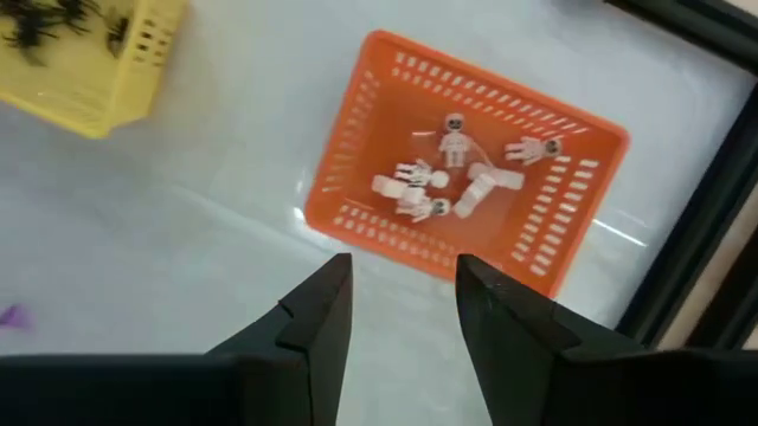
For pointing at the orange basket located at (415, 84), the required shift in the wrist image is up.
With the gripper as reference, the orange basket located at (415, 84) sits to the right.
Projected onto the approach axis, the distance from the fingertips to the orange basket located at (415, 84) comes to sixteen centimetres.
